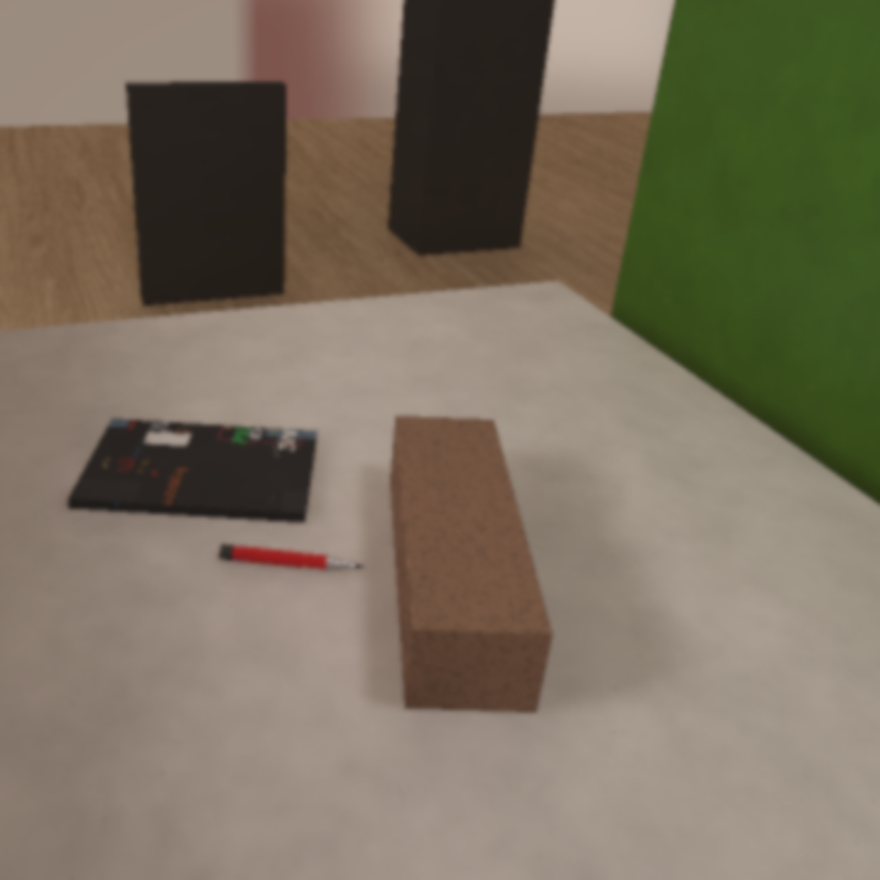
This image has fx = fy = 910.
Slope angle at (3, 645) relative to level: 0 degrees
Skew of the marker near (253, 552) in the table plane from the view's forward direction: 88 degrees
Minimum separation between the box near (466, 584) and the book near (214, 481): 67 millimeters
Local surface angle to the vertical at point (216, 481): 90 degrees
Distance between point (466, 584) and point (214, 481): 270 millimeters
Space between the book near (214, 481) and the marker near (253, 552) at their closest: 44 millimeters
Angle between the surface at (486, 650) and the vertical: 0 degrees
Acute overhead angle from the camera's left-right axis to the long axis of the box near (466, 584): 85 degrees
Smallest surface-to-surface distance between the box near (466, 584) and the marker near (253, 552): 23 millimeters
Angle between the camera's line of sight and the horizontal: 31 degrees
